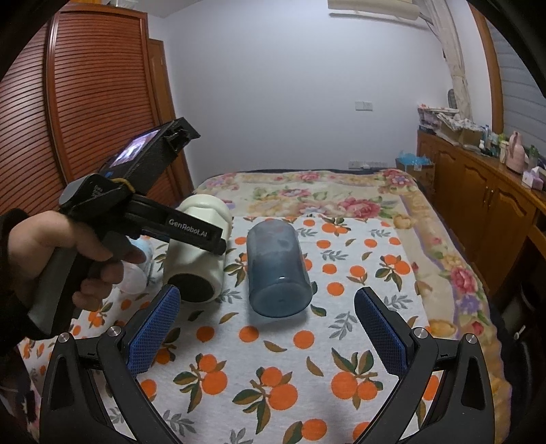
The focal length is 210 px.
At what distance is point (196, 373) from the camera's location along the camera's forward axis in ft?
0.532

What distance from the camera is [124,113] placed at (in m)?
0.831

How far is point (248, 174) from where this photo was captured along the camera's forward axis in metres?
1.380

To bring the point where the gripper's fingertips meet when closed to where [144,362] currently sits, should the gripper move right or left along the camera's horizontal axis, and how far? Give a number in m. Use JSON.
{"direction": "left", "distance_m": 0.052}

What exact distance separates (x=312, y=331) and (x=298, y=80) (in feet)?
6.879

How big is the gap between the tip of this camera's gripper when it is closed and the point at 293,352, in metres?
0.101

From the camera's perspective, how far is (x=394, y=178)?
42.31 inches

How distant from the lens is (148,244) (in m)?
0.301

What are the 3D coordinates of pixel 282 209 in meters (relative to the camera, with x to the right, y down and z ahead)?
(0.069, -0.077, 0.966)

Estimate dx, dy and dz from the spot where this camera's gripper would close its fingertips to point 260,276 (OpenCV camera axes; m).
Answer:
(-0.008, 0.011, 0.067)

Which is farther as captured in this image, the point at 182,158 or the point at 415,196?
the point at 182,158

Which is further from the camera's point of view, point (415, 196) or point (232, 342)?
point (415, 196)

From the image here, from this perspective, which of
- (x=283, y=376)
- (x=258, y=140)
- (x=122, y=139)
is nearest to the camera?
(x=283, y=376)

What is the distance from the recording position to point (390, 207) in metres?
0.867

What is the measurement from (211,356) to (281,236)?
15.1 cm

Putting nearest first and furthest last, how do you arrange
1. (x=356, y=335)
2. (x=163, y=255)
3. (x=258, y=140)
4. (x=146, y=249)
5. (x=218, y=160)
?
(x=356, y=335) → (x=146, y=249) → (x=163, y=255) → (x=258, y=140) → (x=218, y=160)

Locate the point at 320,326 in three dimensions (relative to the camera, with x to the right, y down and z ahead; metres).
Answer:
(0.056, 0.104, 0.196)

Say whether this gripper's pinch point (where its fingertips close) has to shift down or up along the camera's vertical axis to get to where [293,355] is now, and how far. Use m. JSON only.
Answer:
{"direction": "down", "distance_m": 0.087}

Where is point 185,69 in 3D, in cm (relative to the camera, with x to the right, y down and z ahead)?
(-90.1, -173.2, 171.3)

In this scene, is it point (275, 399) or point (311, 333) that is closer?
point (275, 399)

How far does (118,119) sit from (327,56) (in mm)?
1811

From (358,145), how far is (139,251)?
215.8 cm

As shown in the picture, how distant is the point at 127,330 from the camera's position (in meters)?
0.065

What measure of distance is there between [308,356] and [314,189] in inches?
40.29

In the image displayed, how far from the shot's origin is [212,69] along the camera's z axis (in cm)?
169.3

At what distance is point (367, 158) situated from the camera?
1.912 meters

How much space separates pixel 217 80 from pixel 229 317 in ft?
7.489
